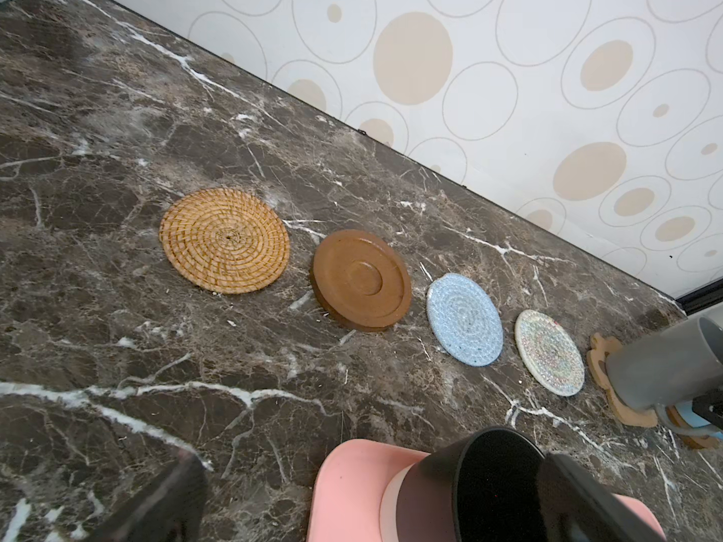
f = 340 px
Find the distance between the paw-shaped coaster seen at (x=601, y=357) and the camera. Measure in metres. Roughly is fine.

Depth: 0.46 metres.

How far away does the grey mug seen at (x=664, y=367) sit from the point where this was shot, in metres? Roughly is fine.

It's 0.38 metres away.

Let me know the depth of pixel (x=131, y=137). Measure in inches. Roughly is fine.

It's roughly 13 inches from the lens.

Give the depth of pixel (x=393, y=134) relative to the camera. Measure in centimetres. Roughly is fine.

Somewhere near 53 centimetres.

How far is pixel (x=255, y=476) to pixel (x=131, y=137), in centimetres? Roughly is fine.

About 30 centimetres apart.

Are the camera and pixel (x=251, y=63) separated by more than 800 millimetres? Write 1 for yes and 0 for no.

0

